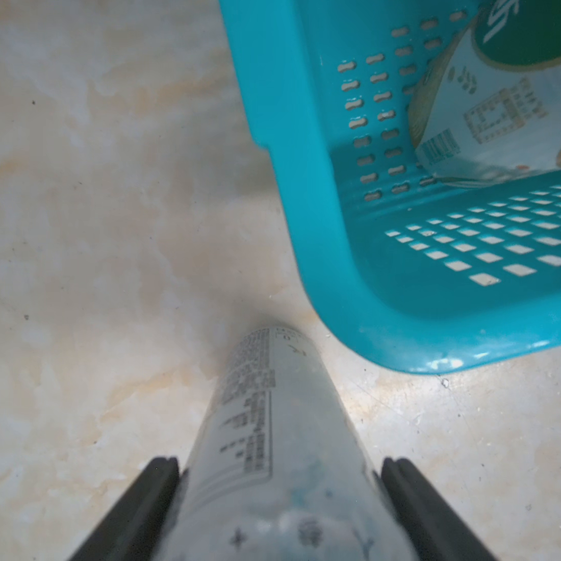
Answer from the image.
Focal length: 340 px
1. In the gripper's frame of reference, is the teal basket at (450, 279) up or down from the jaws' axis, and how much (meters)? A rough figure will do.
Move 0.04 m up.
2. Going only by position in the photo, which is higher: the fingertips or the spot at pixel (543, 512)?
The fingertips are higher in the photo.
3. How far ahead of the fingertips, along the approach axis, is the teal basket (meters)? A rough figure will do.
About 0.03 m along the axis.
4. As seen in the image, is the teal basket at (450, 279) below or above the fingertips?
The teal basket at (450, 279) appears above the fingertips in the image.
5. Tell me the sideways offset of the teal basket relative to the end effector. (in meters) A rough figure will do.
Around 0.06 m right.
